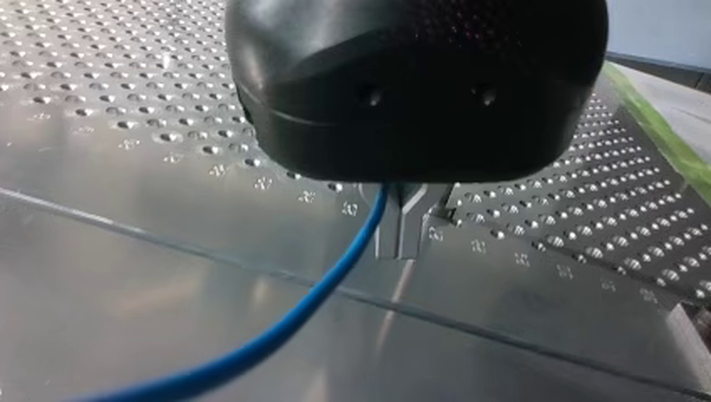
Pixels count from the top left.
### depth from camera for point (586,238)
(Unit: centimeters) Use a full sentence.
Point (586,238) is at a depth of 26.1 centimeters.

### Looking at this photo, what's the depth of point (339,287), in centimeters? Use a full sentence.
The distance from the camera to point (339,287) is 18.2 centimeters.

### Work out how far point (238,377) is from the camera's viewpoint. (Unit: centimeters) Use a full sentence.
Relative to the camera, point (238,377) sits at a depth of 14.0 centimeters.

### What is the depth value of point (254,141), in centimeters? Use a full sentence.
The camera sees point (254,141) at a depth of 25.5 centimeters.

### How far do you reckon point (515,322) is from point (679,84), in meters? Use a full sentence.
As the crow flies, point (515,322) to point (679,84) is 0.816 meters.

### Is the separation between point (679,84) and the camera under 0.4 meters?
nope

